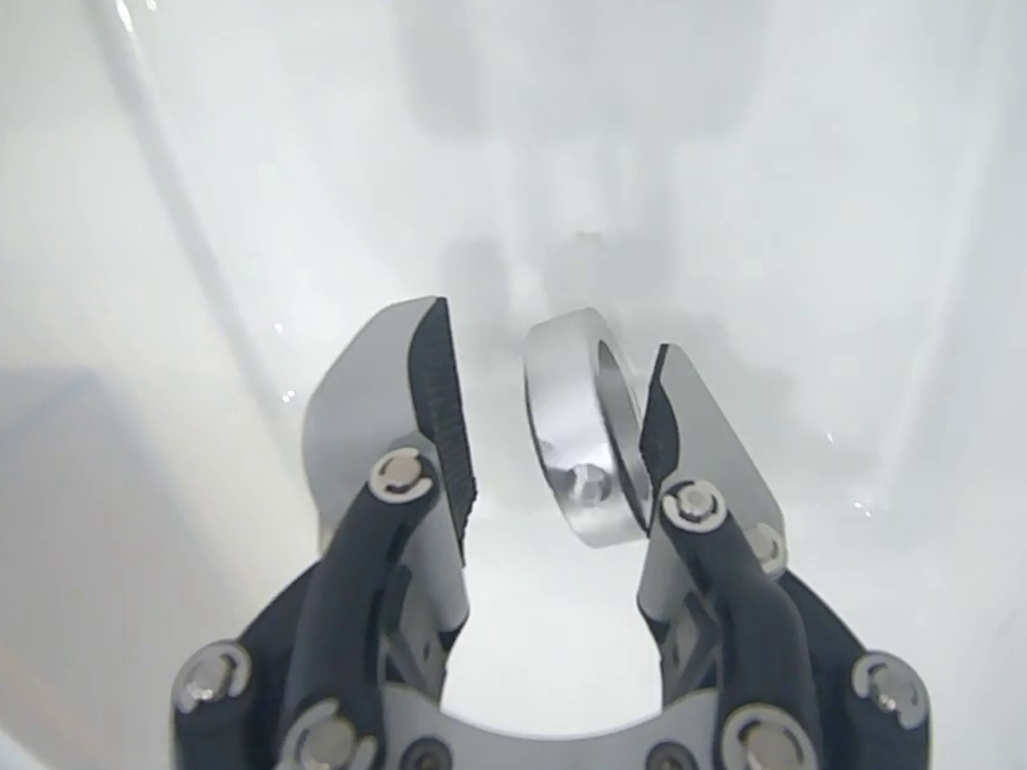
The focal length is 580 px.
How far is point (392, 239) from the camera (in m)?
0.137
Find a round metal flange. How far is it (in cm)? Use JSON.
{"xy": [581, 407], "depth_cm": 11.8}
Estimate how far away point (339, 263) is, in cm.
14.1
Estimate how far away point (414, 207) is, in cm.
13.2
